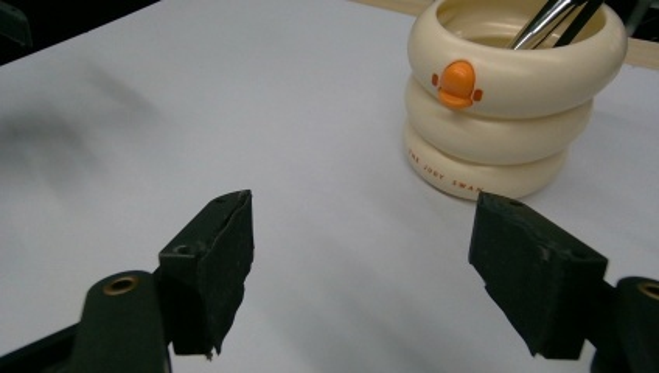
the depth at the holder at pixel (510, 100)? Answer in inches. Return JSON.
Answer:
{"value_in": 5.9}
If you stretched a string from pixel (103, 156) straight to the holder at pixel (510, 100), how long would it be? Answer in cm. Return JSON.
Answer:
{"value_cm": 30.9}
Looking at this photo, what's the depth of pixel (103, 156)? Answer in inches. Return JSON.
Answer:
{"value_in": 11.4}
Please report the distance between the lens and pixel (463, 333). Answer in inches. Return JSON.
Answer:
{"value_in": 6.5}
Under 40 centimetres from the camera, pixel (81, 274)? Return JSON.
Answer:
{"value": true}
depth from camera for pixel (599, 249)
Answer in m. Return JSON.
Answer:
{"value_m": 0.183}
